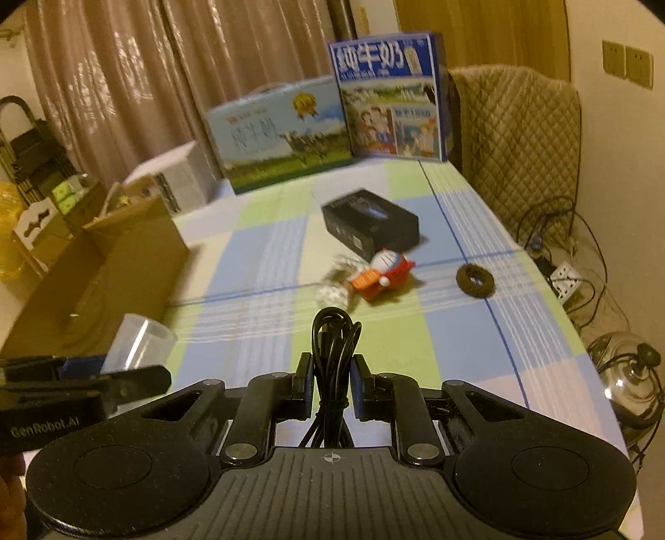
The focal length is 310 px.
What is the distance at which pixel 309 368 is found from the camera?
0.117 meters

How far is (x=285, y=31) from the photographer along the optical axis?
1048 millimetres

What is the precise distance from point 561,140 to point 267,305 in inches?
33.09

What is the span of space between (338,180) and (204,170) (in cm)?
34.0

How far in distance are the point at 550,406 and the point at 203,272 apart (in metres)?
0.504

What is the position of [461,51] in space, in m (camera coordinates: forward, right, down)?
(0.522, 0.302, -0.554)

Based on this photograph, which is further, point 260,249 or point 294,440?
point 260,249

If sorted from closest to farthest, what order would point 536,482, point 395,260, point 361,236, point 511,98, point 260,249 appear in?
1. point 536,482
2. point 395,260
3. point 361,236
4. point 260,249
5. point 511,98

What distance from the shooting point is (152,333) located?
17.0cm

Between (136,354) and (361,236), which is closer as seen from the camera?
(136,354)

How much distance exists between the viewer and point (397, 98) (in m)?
0.529

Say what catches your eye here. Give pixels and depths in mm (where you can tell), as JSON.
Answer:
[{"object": "cup", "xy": [139, 342], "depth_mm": 162}, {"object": "power strip", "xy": [566, 277], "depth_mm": 594}, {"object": "coiled black cable", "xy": [335, 353]}]

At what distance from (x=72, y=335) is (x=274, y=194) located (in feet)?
1.573

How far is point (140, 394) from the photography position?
13.9cm

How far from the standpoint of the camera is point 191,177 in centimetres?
60.4

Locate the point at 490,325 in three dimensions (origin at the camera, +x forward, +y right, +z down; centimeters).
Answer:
(29.8, 16.7, 4.1)

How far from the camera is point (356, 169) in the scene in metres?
0.628

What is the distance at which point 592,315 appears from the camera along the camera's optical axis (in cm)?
58.1
